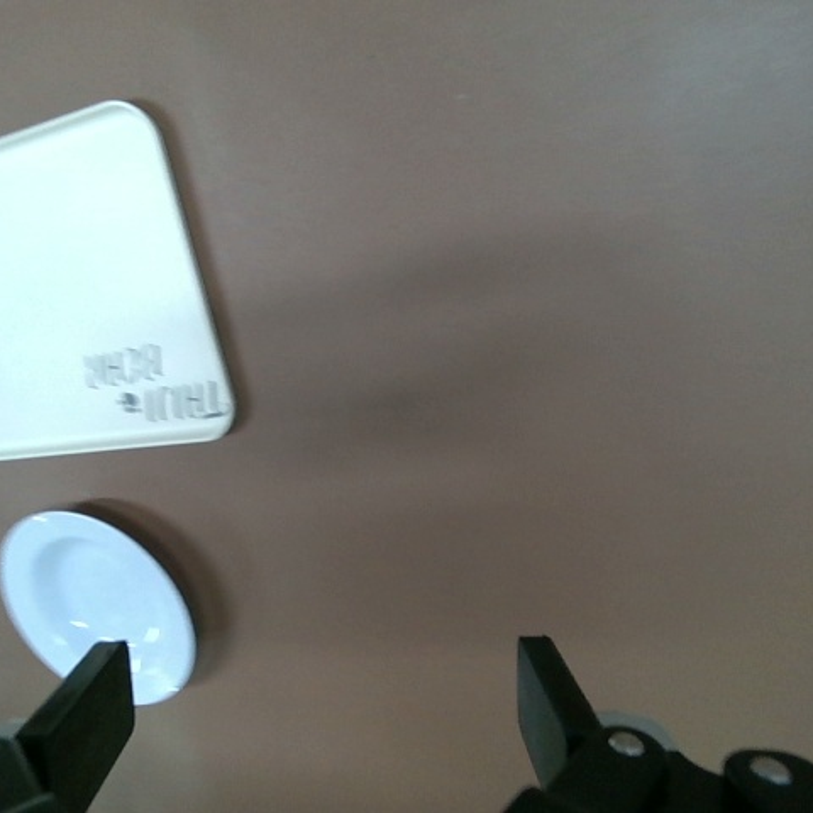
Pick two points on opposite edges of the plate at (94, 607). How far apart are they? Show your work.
Physical size: about 22.2 cm
Edge pixels: (10, 532), (184, 686)
Size in the image = sqrt((184 - 10)^2 + (686 - 532)^2) = 232 px
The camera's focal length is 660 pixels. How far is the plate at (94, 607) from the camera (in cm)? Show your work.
Distance from the camera = focal length * physical size / size in the image = 660 * 22.2 / 232 = 63.2 cm
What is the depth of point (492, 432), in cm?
47.0
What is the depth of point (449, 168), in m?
0.42
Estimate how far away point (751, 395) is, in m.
0.41
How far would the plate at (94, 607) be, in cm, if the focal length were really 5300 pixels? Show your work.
Distance from the camera = focal length * physical size / size in the image = 5300 * 22.2 / 232 = 507.2 cm
